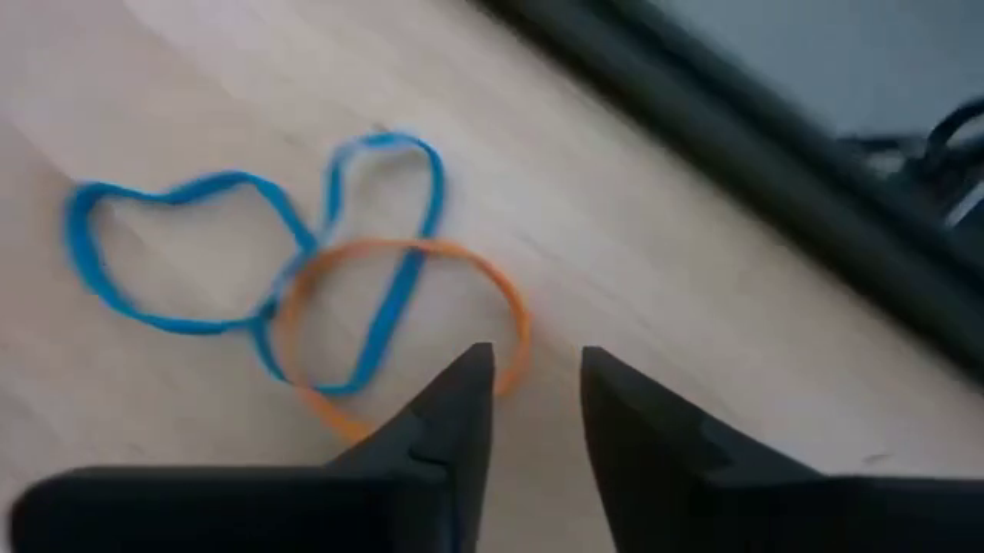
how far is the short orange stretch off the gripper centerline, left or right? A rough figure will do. That's 50 mm to the left.
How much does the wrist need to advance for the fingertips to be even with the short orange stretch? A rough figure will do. I'd say 13 mm.
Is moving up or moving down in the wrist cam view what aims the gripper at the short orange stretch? Go down to aim at the short orange stretch.
